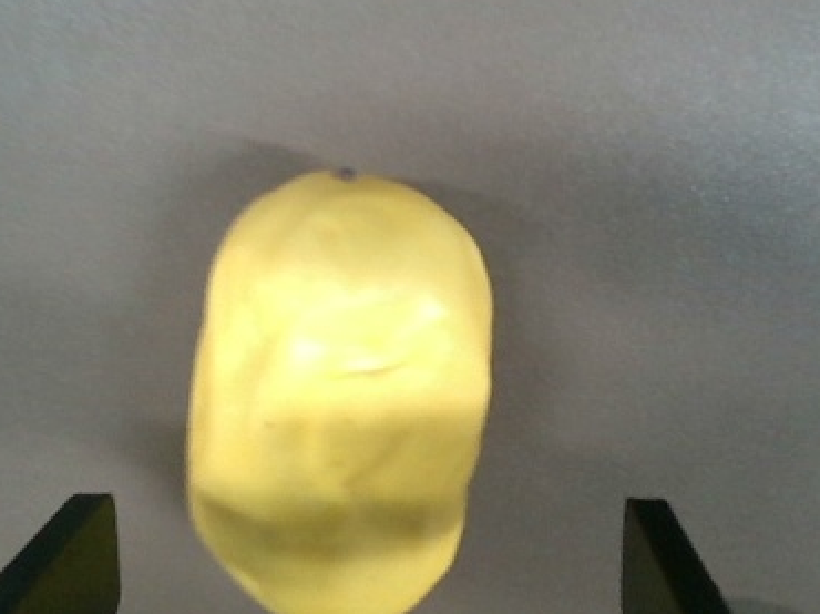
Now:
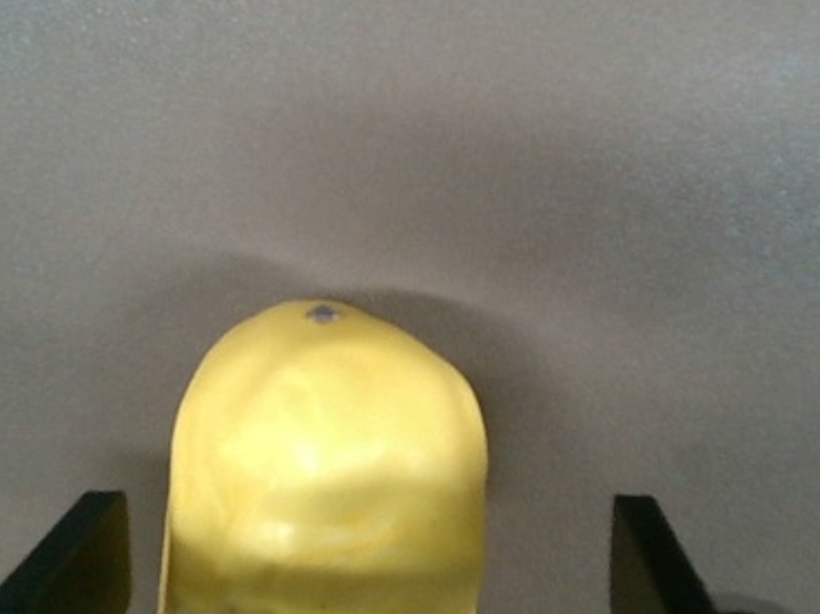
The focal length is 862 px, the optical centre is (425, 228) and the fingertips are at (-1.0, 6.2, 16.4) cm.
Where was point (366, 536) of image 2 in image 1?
[391, 360]
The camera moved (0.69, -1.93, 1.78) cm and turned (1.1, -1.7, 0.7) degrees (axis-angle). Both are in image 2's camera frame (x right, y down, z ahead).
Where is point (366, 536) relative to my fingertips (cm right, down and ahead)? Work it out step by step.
Same point in image 1: (391, 360)
Lens distortion: small
Without the rotation = (391, 360) rotated by (-1.1, 1.7, -0.7) degrees = (418, 377)
Disparity in y = 377 - 536 = -159 px
Pixels from centre = 377 - 228 = 149 px
Depth = (focal length · move down - pixels from centre · move ahead) / disparity = (862 · (-1.93) - 149 · 1.78) / (-159) = (-1663.66 - 265.22) / (-159) = -1928.88 / (-159) = 12.1 cm
Right of the camera = (x - centre x) · depth / focal length = (366 - 425) · 12.1 / 862 = -0.8 cm
Down from the camera = (y - centre y) · depth / focal length = (536 - 228) · 12.1 / 862 = 4.3 cm
Offset = (right, down, depth) - fingertips = (-0.8, 4.3, 12.1) - (-1.0, 6.2, 16.4) = (0.2, -1.9, -4.3) cm
Between the fingers? no
